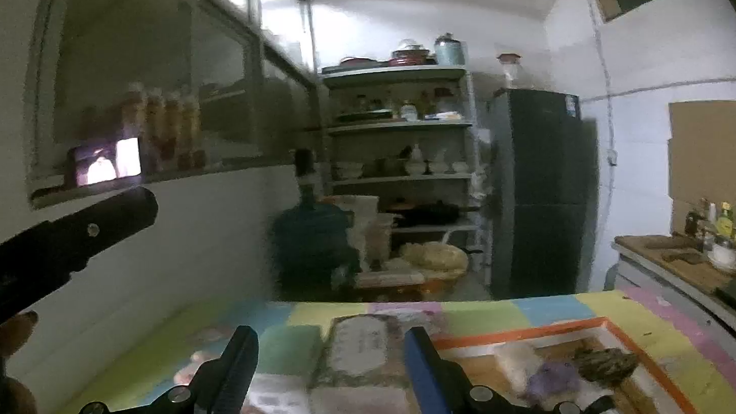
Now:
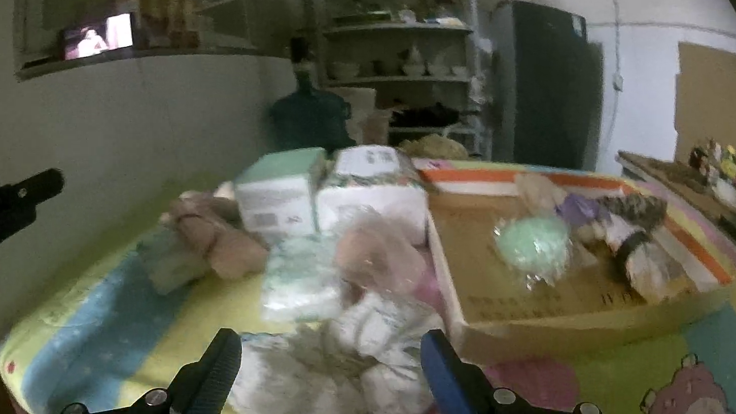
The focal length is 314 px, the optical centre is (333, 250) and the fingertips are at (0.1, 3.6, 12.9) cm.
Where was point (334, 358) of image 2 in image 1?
out of view
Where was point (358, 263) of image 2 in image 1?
out of view
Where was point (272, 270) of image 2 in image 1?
out of view
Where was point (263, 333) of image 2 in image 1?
out of view
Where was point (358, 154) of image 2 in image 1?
[351, 338]
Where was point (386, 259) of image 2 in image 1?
out of view
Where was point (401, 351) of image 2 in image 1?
out of view
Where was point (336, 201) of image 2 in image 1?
[328, 398]
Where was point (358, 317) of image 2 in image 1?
out of view
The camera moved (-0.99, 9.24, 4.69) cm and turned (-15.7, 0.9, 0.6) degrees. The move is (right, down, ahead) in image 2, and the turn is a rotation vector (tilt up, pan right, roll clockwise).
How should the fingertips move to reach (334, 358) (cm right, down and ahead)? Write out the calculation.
Match in image 1: out of view, so can't triangulate
Depth: about 14.0 cm
Right of the camera: about 0.0 cm
Down from the camera: about 5.0 cm
From the fingertips = (right, down, depth) - fingertips = (0.0, 5.0, 14.0) - (0.1, 3.6, 12.9) = (-0.1, 1.4, 1.1) cm
Between the fingers? maybe
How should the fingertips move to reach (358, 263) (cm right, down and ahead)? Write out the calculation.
Match in image 1: out of view, so can't triangulate
Depth: about 18.4 cm
Right of the camera = (x - centre x) * depth / focal length = (358 - 333) * 18.4 / 314 = 1.5 cm
Down from the camera = (y - centre y) * depth / focal length = (263 - 250) * 18.4 / 314 = 0.8 cm
From the fingertips = (right, down, depth) - fingertips = (1.5, 0.8, 18.4) - (0.1, 3.6, 12.9) = (1.4, -2.8, 5.5) cm
Between the fingers? no
